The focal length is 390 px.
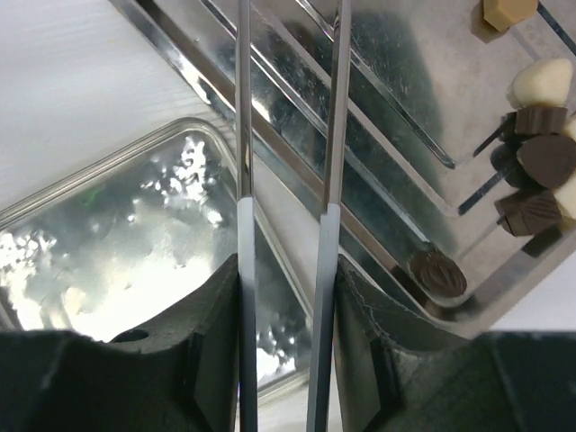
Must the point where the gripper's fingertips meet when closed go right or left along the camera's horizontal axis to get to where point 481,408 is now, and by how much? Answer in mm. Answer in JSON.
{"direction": "right", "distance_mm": 19}

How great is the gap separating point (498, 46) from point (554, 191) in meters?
0.097

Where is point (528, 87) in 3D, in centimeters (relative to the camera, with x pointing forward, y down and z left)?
(23.3, -7.8, -14.6)

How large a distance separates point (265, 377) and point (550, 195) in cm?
21.1

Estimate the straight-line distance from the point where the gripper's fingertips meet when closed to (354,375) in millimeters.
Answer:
62

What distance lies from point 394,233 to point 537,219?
8.6cm

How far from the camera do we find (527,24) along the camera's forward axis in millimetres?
241

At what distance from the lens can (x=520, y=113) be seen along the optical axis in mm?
237

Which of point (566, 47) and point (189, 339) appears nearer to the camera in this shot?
point (189, 339)

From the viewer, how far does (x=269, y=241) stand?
24.7 cm

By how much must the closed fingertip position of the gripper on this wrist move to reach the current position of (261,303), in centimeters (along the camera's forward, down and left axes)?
(10.1, 3.9, 1.7)

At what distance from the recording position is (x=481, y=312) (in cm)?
24.4

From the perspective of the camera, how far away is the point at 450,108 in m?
0.244

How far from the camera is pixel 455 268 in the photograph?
241 millimetres

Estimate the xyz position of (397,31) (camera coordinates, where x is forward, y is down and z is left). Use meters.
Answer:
(0.240, -0.114, -0.068)

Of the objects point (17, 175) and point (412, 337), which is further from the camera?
point (17, 175)

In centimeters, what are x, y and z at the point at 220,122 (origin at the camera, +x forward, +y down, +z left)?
(24.4, -5.8, 4.2)

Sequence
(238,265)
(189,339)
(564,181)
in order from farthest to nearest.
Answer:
(564,181) > (238,265) > (189,339)

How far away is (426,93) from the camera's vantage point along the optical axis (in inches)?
9.56

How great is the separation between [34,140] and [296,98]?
0.166 m

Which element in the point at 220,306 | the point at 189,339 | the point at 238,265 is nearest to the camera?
the point at 189,339

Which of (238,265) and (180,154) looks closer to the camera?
(238,265)

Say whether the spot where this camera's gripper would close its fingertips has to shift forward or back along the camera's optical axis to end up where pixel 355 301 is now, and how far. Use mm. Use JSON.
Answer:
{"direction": "back", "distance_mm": 54}

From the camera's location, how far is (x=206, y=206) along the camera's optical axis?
9.64 inches

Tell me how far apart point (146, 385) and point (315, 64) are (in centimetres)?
22.6

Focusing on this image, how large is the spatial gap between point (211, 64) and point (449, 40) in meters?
0.149

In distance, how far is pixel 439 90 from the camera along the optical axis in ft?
0.797
